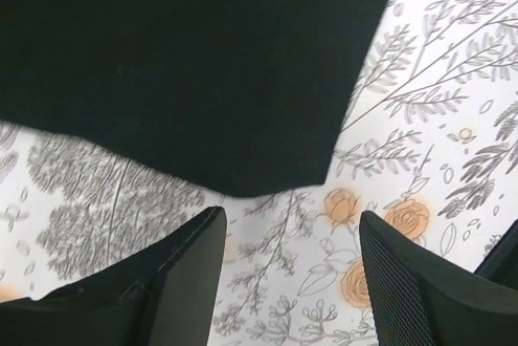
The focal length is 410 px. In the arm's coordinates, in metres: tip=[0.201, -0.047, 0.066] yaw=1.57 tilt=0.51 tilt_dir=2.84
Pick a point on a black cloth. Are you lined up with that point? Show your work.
Black cloth: pixel (188, 42)
Going straight down, the gripper lands at: (273, 165)
Error right in the image ~ -0.034 m
Error up in the image ~ 0.058 m
Image right, in the arm's axes = (cos(yaw), sin(yaw)) = (cos(1.57), sin(1.57)) = (0.001, 1.000)
Image up, in the arm's axes = (-sin(yaw), cos(yaw)) = (-1.000, 0.001)
Move = error right * image right + error up * image up = -0.034 * (0.001, 1.000) + 0.058 * (-1.000, 0.001) = (-0.058, -0.034) m
Goal = tip + move = (0.201, -0.047) + (-0.058, -0.034) = (0.143, -0.081) m
Length of the move = sqrt((-0.058)**2 + (-0.034)**2) = 0.067 m
Lined up (within 0.02 m)? 0.067 >= 0.02, so no
